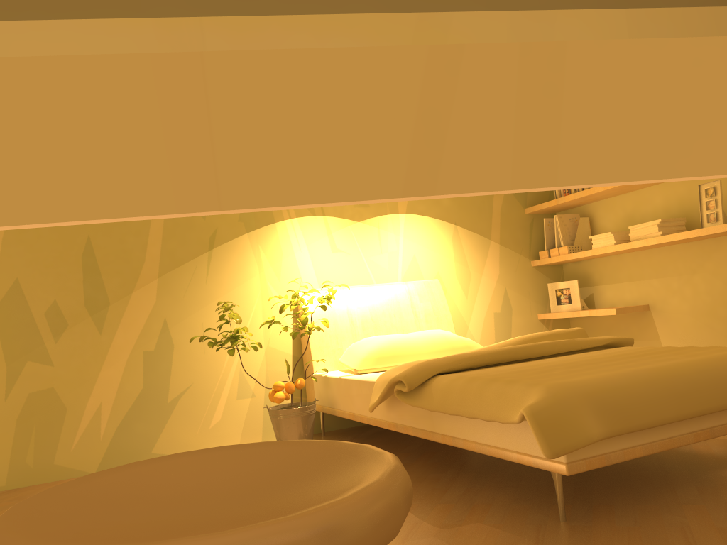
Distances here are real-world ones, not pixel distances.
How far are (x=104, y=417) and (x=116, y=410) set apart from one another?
7 cm

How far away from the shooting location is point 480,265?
179 inches

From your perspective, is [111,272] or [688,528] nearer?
[688,528]

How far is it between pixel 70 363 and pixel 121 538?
3.26 metres

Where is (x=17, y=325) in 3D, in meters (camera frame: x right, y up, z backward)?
(-1.81, -0.28, -3.29)

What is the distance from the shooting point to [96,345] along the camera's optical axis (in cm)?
344

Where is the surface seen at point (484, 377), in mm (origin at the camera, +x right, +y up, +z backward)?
(425, -368, -2211)

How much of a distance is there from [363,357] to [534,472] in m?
1.18

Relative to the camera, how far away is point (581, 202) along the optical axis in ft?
14.7

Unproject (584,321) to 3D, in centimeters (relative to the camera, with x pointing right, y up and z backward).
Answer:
(165, -36, -468)

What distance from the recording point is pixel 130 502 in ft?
1.86

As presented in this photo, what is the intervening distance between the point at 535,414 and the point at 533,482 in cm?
74

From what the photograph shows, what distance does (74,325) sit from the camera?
3.41 m

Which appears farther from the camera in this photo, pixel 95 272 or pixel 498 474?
pixel 95 272

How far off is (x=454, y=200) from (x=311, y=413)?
1967 mm

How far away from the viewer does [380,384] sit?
9.03ft

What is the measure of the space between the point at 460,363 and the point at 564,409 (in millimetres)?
759

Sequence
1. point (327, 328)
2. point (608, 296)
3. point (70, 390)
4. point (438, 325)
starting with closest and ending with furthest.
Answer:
point (70, 390)
point (327, 328)
point (438, 325)
point (608, 296)

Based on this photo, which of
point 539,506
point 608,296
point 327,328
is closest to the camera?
point 539,506

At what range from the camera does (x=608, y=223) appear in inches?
174

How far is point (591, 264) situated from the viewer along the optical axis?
15.0ft

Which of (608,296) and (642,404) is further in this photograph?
(608,296)

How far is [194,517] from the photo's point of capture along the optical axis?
1.72 feet
